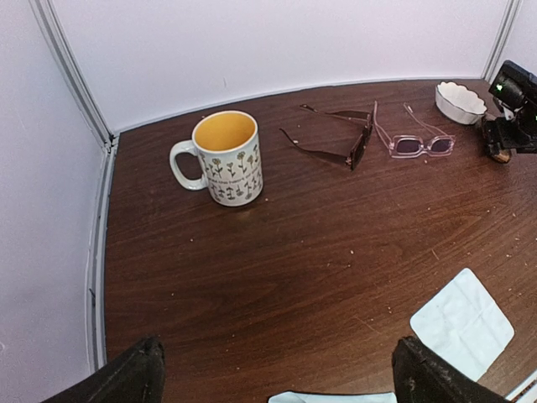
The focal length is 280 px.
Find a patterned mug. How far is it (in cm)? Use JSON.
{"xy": [215, 140], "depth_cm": 40.0}
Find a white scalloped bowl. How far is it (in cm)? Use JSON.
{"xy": [454, 108], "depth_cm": 52.5}
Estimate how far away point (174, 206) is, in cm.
44.0
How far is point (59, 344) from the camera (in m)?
0.279
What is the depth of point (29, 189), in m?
0.298
